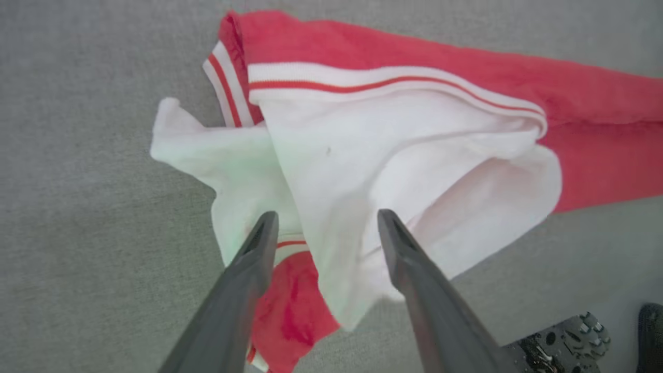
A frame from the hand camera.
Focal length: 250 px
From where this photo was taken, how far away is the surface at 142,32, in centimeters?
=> About 13.7 cm.
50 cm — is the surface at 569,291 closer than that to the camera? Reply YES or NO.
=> YES.
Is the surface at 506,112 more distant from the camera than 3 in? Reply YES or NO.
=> YES.
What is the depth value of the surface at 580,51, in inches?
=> About 8.1 in.
